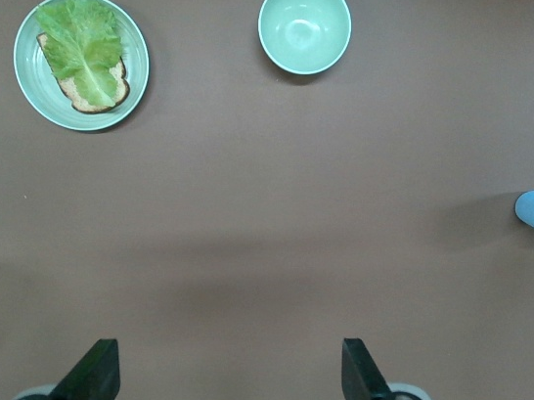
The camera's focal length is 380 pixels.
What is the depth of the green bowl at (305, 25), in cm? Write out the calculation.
Real size: about 13.4 cm
Edges: (258, 25), (350, 25)
Size in pixels = 350 - 258 = 92 px
Distance = focal length * real size / size in pixels = 380 * 13.4 / 92 = 55.3 cm
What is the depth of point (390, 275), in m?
0.656
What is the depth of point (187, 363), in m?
0.663
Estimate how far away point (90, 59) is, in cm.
55.7
